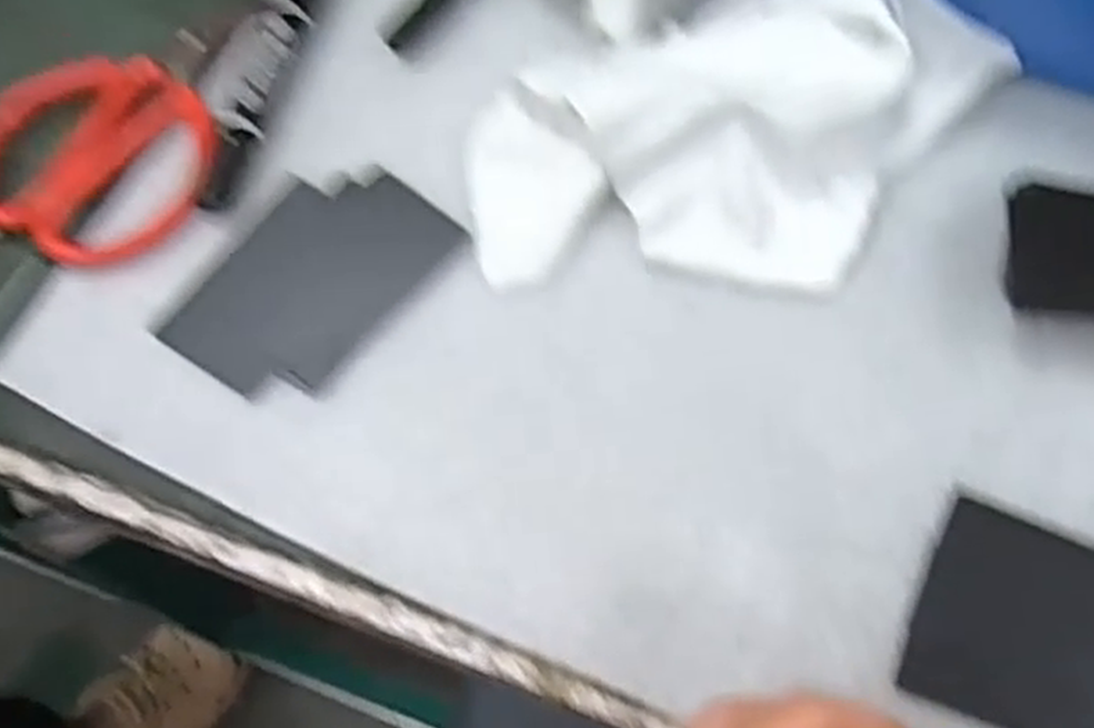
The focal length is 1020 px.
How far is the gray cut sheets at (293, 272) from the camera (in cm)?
39.5
